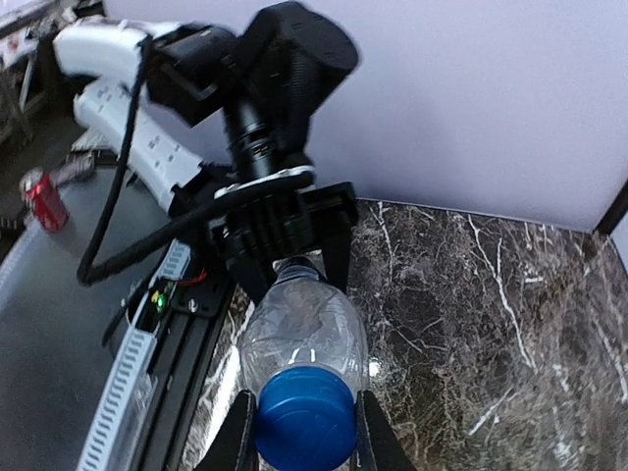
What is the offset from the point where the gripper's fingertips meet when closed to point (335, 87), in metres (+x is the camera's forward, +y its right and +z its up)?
(0.099, 0.018, 0.143)

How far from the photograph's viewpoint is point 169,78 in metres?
0.216

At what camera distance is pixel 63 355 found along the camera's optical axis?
37.2cm

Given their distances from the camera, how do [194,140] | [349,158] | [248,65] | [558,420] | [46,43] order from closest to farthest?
[248,65] < [46,43] < [558,420] < [349,158] < [194,140]

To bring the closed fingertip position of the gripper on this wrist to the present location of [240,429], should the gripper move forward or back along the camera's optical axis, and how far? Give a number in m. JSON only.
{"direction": "back", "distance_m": 0.023}

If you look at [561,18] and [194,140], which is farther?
[194,140]

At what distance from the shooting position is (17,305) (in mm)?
421

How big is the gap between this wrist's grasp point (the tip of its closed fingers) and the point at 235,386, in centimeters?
30.8

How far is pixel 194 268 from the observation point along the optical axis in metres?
0.466

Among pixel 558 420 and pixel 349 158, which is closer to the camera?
pixel 558 420

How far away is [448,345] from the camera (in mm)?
388

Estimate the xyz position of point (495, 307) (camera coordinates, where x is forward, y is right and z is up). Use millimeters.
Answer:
(420, 271, -102)

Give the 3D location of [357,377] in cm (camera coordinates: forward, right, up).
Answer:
(10.3, 1.7, -4.6)

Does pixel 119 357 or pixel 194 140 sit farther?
pixel 194 140

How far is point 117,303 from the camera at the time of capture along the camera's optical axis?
1.421ft

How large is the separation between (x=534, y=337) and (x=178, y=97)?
0.510 metres

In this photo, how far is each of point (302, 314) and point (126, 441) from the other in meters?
0.348

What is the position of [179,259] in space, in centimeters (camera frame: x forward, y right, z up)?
(48.4, -19.0, -3.5)

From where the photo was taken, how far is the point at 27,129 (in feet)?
7.437

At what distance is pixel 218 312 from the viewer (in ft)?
1.391

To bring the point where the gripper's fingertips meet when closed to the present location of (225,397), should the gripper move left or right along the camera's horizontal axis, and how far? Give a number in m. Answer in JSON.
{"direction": "left", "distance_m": 0.093}

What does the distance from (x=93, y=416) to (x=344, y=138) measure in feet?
1.802

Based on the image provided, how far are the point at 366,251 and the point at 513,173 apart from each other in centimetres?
31.0

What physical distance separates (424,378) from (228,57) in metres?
0.388

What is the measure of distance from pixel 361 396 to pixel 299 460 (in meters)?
0.025

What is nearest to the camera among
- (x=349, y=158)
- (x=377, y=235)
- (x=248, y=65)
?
(x=248, y=65)

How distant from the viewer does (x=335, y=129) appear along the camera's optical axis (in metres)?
0.522
